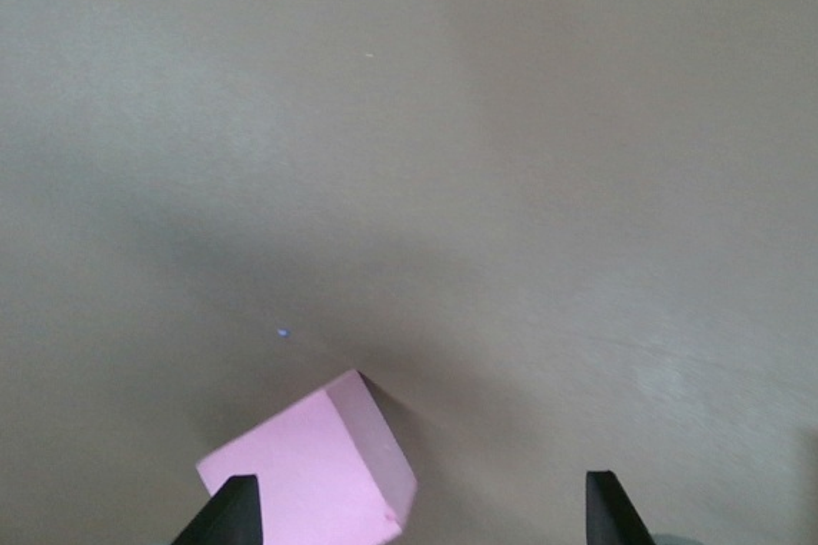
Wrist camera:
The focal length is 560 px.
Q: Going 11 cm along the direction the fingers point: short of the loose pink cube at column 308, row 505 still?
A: No
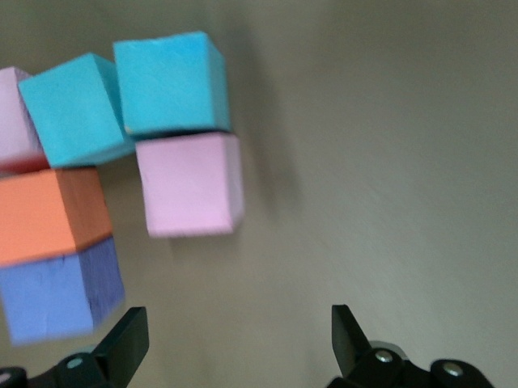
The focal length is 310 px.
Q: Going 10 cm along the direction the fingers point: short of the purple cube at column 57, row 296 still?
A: No
